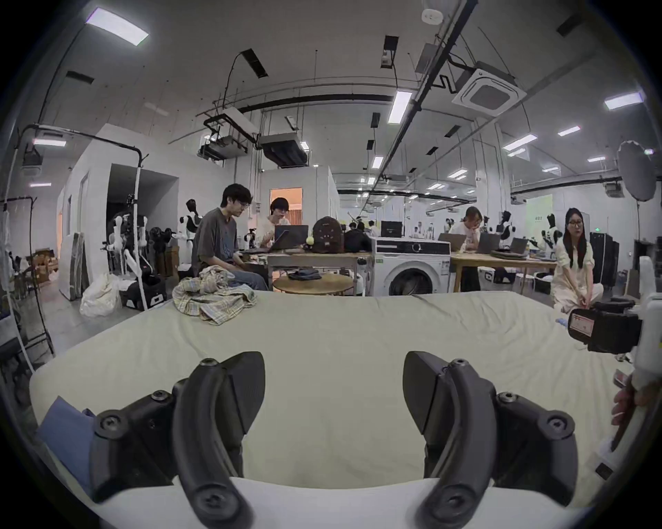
I need the actual distance from the spot at column 338, row 323 to the spot at column 208, row 292, not the on-screen one. Use metres. -> roughly 0.54 m
Which is nearest the camera out of the spot at column 337, row 104 and the spot at column 272, row 221? -> The spot at column 272, row 221 is nearer.
What is the depth value of the spot at column 338, row 323 (metres)? -> 0.64 m or so.
